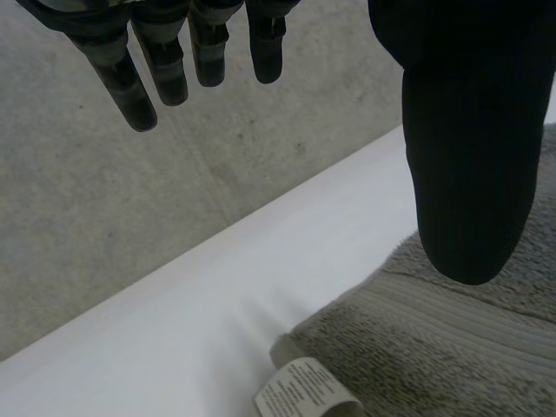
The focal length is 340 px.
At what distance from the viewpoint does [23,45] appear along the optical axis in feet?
1.79

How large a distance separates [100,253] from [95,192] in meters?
0.11

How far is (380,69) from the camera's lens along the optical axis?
32.66 inches

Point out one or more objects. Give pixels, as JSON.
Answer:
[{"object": "small white label", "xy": [300, 391]}]

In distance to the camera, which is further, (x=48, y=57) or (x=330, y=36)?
(x=330, y=36)

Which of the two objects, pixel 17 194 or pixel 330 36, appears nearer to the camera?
pixel 17 194

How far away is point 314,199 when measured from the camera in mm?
608

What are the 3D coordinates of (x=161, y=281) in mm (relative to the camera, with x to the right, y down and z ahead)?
(-204, 121, 591)

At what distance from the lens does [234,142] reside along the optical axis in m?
0.70

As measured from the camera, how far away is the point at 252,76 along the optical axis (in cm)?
70.2

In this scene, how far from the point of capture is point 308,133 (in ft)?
2.51

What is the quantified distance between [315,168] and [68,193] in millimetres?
492

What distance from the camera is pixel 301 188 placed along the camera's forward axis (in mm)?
732

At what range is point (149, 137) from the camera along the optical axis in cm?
63.5

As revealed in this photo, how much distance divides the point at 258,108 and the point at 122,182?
1.009ft

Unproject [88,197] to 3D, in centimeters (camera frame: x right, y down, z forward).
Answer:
(-33.9, -2.4, 60.2)

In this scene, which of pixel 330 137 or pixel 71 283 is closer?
pixel 71 283

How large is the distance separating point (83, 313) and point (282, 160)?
48.5cm
